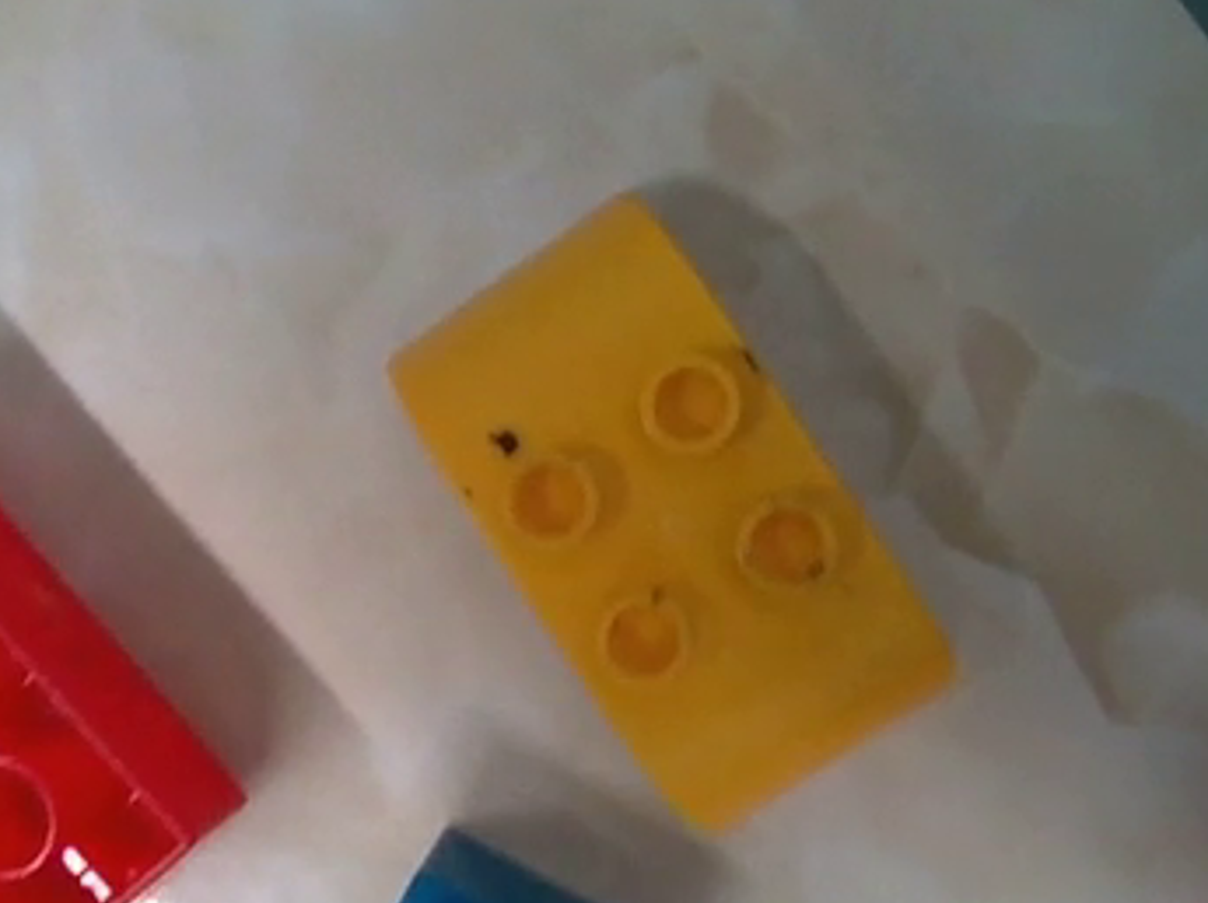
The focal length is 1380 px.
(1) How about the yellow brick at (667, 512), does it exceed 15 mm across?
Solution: yep
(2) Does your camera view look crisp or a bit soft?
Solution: The view looks a bit soft, with fine details slightly blurred.
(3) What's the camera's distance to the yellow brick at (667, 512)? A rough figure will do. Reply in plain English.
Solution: From the lens, the yellow brick at (667, 512) is about 134 mm away.
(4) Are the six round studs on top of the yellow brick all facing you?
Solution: The yellow brick has four round studs on top, not six, and they do face me.
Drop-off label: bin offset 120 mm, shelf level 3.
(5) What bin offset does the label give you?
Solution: The label gives a bin offset of 120 mm.
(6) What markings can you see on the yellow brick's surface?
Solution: Small dark specks
